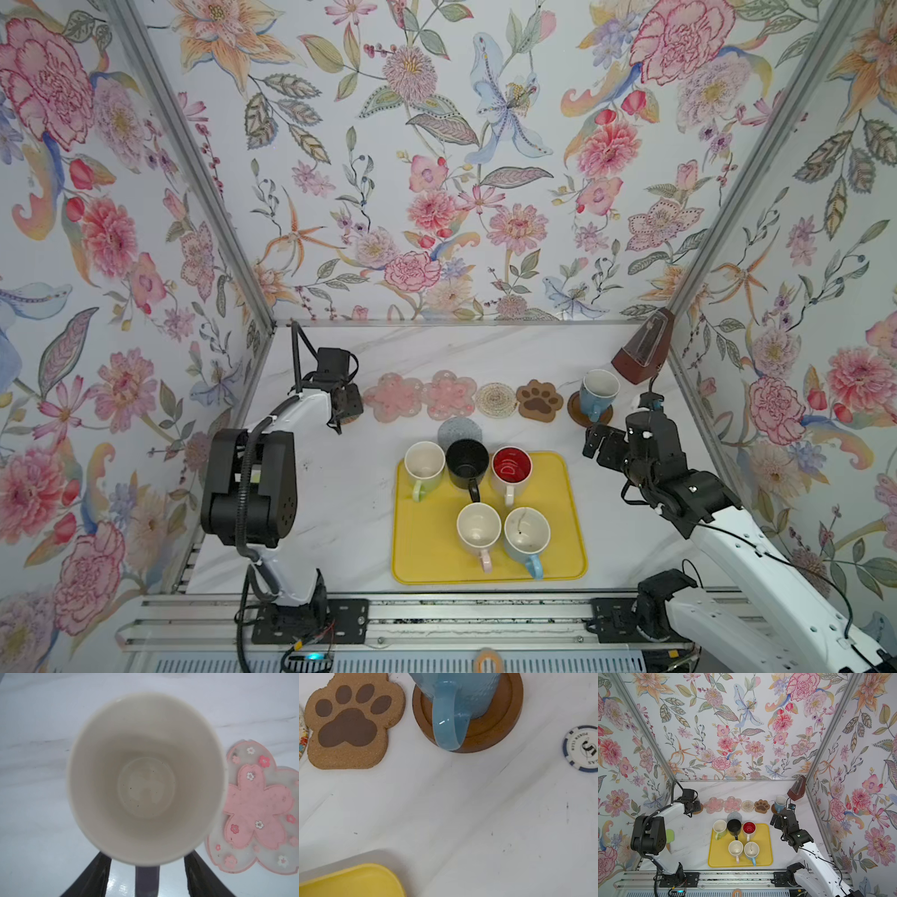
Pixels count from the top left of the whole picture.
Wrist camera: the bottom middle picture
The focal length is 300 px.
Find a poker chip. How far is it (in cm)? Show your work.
Position in the image: (589, 748)
Edges: (589, 725), (589, 772)
Span in pixels = 772 - 725 = 47 px
True span: about 4.0 cm
Distance = focal length * true span / span in pixels = 300 * 4.0 / 47 = 25.5 cm
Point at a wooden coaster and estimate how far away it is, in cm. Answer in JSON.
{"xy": [497, 729], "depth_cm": 27.4}
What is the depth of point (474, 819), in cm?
26.1
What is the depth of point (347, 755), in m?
0.309
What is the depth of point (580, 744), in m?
0.260
